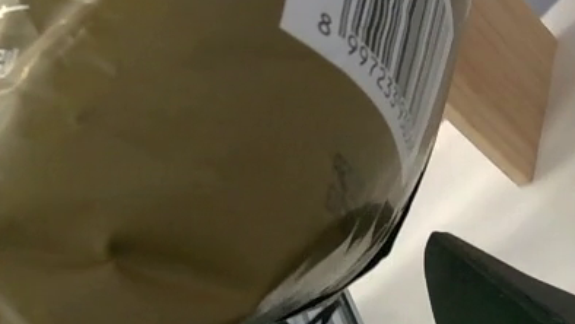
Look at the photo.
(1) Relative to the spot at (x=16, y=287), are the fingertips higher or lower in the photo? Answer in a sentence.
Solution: In the photo, the fingertips appear higher than the spot at (x=16, y=287).
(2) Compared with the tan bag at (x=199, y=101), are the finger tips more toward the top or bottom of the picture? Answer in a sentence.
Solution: The finger tips are closer to the bottom edge than the tan bag at (x=199, y=101).
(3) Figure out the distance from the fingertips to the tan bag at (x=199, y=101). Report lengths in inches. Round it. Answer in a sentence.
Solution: The tan bag at (x=199, y=101) sits 4 inches from the gripper's fingertips.
